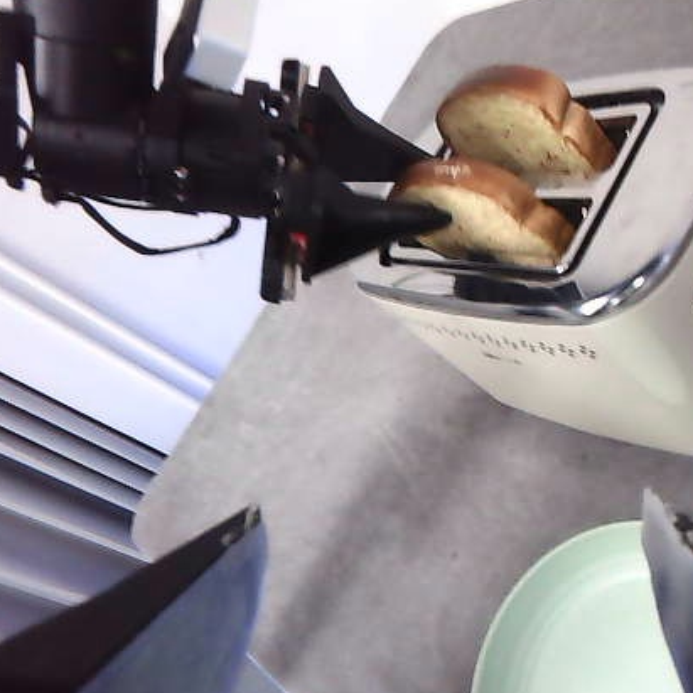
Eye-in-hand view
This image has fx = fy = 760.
<question>What's the left-right separation from the fingertips to the plate at pixel (575,676)? Give it in inches.</question>
<answer>2.7 inches to the right</answer>
<question>After a 20 inches push forward along its pointing axis, is the end effector still shy of the toaster at pixel (673,334)?</question>
<answer>no</answer>
<question>In the eye-in-hand camera, how far vertically is the plate at pixel (575,676) from the gripper's approach line? Give it in inches.</question>
<answer>10.2 inches down</answer>
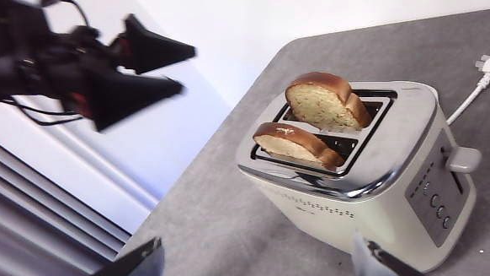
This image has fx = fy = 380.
<question>What's the left-right separation from the fingertips to the toaster at pixel (402,189)? Give it in inches.</question>
<answer>5.3 inches to the right</answer>
<question>After a 5 inches push forward along its pointing axis, is the end effector still shy of the toaster at pixel (402,189)?</question>
<answer>yes</answer>
